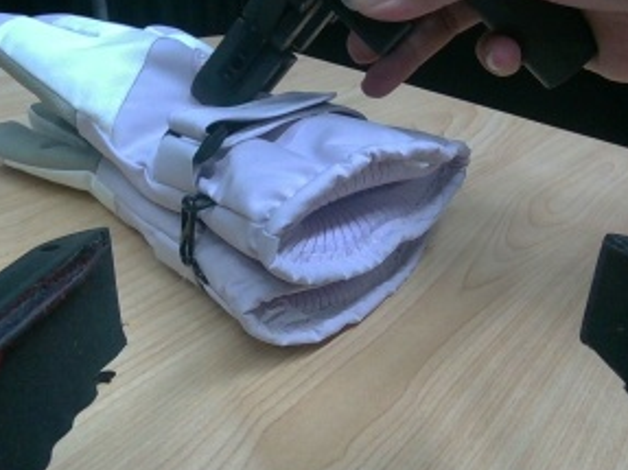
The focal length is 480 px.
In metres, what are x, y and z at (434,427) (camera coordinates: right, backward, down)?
(0.038, -0.149, 0.060)

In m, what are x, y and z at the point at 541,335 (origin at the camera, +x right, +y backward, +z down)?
(0.089, -0.186, 0.039)

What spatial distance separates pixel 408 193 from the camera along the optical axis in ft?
0.634

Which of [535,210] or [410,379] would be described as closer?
[410,379]

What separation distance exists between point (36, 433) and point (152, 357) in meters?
0.104

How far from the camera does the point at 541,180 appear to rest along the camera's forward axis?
0.987 feet

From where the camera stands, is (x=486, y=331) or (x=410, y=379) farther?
(x=486, y=331)

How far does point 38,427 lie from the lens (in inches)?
2.56

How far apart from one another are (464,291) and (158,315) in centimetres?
12.8

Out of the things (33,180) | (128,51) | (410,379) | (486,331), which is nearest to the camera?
(410,379)

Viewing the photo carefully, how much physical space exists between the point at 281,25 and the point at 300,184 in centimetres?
6.5

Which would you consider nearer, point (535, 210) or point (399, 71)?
point (399, 71)

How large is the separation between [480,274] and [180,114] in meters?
0.146

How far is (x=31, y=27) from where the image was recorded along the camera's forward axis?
0.731 ft

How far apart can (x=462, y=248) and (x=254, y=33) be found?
13.8cm

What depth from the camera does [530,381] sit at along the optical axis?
16.7 cm

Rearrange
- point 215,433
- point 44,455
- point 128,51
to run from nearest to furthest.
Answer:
point 44,455 → point 215,433 → point 128,51

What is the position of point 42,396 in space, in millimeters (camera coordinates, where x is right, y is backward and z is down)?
(-38, -66, 23)

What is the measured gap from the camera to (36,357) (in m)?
0.064

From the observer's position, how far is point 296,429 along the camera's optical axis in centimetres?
14.6

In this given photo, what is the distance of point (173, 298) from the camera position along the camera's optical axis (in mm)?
192

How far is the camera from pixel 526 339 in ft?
0.602

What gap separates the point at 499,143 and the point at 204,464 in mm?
303
